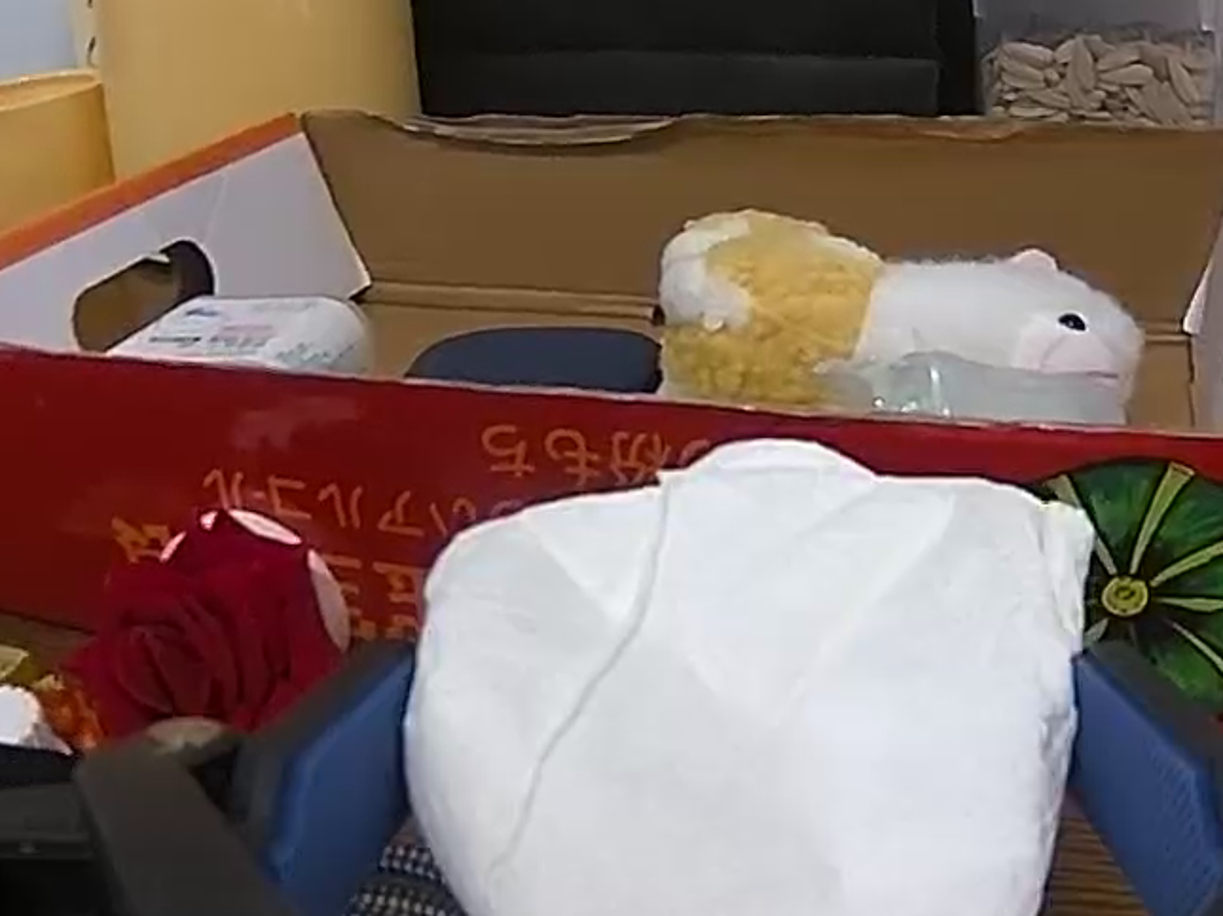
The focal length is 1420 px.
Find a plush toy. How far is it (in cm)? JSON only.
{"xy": [765, 296], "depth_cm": 33.3}
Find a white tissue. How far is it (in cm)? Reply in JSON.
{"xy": [732, 742], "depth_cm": 12.1}
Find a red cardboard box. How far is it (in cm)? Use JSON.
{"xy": [27, 459], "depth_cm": 27.6}
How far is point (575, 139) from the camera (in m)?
0.47
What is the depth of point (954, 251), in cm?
44.6
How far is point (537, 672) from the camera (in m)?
0.13
